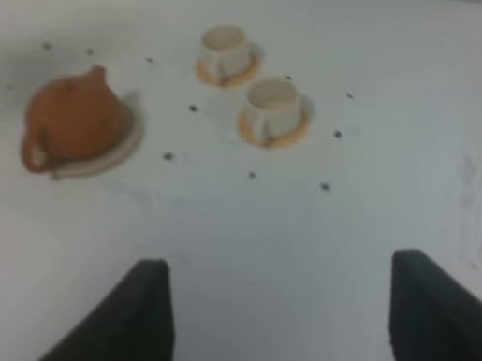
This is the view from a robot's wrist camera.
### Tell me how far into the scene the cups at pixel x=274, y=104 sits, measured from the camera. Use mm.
580 millimetres.

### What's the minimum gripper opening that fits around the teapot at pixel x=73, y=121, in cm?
10.1 centimetres.

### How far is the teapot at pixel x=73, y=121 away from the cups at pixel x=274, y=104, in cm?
19.7 centimetres.

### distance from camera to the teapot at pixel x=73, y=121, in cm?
52.1 centimetres.

